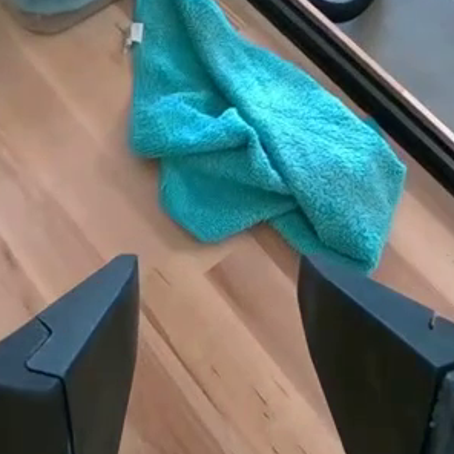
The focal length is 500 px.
Compute the real length of the teal-blue microfiber towel located at (x=270, y=157).
=> Around 22.9 cm
Estimate the camera's range to the teal-blue microfiber towel located at (x=270, y=157).
=> Around 33.8 cm
